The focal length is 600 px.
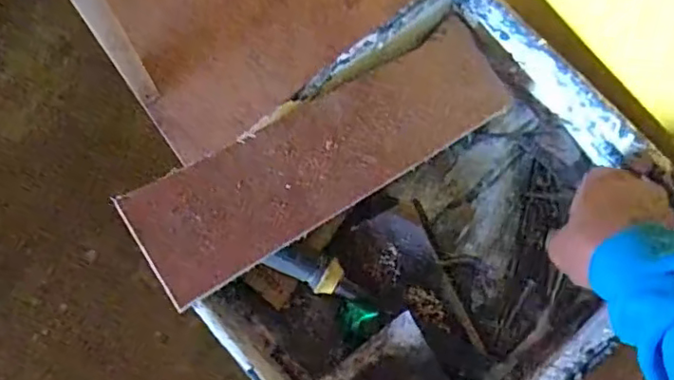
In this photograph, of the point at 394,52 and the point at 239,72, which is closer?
the point at 394,52

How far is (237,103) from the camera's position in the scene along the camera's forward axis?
530 millimetres

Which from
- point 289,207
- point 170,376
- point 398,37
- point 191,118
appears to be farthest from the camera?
point 170,376

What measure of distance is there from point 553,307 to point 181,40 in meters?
0.39

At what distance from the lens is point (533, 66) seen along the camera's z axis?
1.590 feet

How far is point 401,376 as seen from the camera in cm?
43.3

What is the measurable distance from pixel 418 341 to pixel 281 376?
0.337ft

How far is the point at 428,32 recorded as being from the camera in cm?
48.3

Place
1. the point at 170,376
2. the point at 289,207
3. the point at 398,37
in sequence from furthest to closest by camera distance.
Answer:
the point at 170,376, the point at 398,37, the point at 289,207

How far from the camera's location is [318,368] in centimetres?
43.9

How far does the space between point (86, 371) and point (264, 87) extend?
0.84 meters

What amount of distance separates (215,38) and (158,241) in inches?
8.58

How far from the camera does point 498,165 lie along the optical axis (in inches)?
18.74

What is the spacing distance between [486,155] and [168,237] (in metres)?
0.26

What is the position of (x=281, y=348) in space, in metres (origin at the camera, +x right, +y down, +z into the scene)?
(-0.042, 0.118, 0.444)

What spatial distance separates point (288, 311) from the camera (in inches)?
17.91

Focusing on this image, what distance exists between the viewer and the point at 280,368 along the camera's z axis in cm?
43.1

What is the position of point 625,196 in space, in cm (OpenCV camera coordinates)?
(18.2, 0.4, 38.1)

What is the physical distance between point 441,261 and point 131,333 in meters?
0.90

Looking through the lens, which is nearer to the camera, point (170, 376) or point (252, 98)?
point (252, 98)

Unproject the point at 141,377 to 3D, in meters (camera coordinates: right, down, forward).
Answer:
(-0.386, 0.371, 1.168)

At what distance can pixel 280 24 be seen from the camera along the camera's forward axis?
0.55 meters

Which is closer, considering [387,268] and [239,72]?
[387,268]
